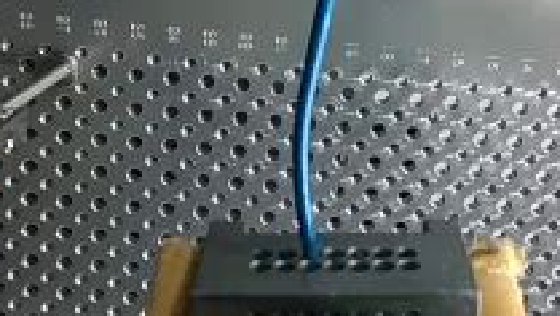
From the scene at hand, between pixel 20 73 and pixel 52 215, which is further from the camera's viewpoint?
pixel 52 215

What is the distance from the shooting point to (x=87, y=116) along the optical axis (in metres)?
0.47

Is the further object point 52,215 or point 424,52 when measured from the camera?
point 52,215

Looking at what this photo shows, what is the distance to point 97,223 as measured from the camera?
487 millimetres

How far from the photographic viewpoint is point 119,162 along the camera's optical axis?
1.561ft

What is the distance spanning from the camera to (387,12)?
0.44 m

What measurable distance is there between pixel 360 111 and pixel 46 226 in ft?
0.65

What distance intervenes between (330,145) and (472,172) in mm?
86

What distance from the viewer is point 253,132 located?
1.530ft

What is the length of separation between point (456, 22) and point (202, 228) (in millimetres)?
192

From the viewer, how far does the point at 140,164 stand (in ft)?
1.56

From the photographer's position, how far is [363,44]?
448 mm

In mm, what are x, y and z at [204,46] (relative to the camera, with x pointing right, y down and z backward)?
(-42, -62, -452)

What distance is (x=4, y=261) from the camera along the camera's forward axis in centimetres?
49.8

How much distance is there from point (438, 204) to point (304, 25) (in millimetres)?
133

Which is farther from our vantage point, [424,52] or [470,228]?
[470,228]

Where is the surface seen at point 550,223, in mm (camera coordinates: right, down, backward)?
(163, 40, -479)

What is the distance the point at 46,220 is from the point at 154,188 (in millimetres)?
67

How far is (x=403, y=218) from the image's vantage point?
0.48 metres

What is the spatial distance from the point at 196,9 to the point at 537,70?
19.3cm

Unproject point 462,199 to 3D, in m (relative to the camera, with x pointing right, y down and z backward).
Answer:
(0.108, 0.025, -0.474)
